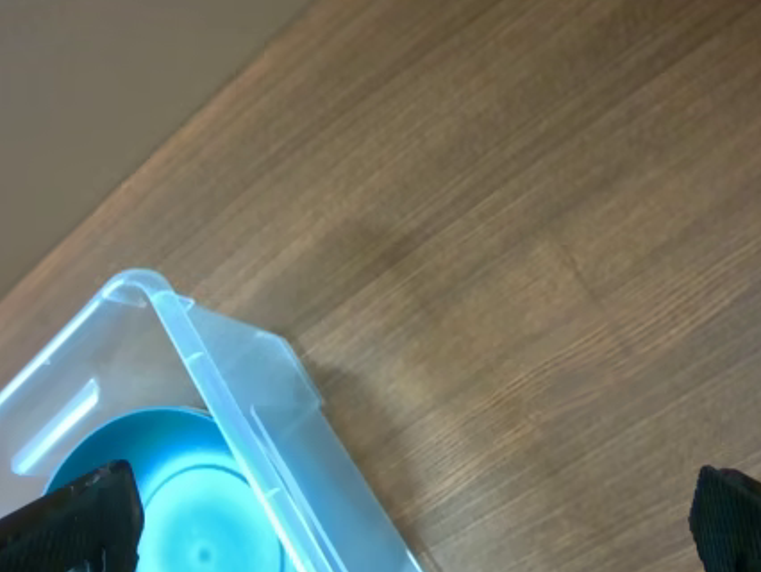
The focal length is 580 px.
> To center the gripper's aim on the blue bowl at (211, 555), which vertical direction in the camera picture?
Down.
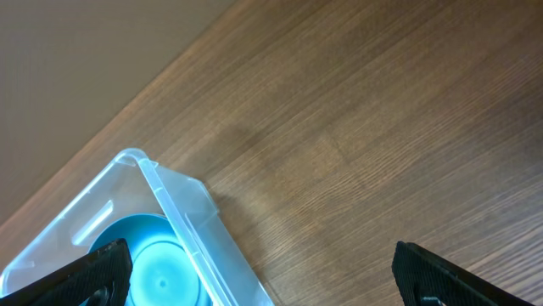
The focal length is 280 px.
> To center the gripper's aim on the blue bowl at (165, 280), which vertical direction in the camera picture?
Down.
